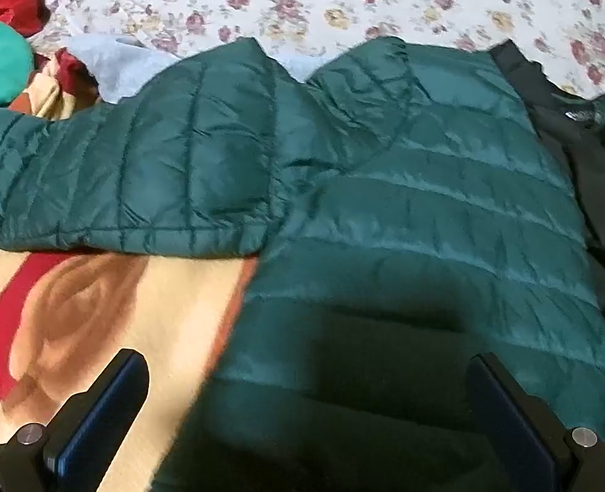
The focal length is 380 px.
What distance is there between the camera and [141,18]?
38.7 centimetres

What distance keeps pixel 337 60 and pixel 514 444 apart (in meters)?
0.308

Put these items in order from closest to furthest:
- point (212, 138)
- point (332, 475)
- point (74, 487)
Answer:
1. point (74, 487)
2. point (332, 475)
3. point (212, 138)

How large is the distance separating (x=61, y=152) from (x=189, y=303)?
175mm

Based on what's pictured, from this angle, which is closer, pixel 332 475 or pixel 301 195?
pixel 332 475

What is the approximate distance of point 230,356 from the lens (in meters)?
0.160

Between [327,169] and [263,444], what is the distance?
16.3cm

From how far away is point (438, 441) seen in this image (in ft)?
0.434

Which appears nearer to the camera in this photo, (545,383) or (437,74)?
(545,383)

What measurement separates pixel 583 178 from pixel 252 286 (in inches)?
10.17

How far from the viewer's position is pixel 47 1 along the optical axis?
1.378 ft

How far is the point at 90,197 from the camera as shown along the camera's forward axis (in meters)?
0.216

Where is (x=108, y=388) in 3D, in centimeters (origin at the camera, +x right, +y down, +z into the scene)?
(-5.0, 3.6, 8.4)

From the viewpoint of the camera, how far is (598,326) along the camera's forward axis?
0.170m

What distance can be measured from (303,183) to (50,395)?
7.61 inches

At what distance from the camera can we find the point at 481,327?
16.9 cm

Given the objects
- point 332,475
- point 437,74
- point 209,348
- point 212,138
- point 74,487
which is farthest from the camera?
point 437,74

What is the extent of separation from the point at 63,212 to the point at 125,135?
0.219ft

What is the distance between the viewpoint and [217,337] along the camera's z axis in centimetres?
19.3

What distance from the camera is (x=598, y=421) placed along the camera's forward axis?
12.9 cm

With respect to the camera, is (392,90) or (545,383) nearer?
(545,383)

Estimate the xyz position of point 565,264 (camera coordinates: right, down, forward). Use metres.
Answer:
(0.167, 0.011, 0.201)

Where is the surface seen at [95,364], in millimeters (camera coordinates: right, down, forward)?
(-104, 59, 164)
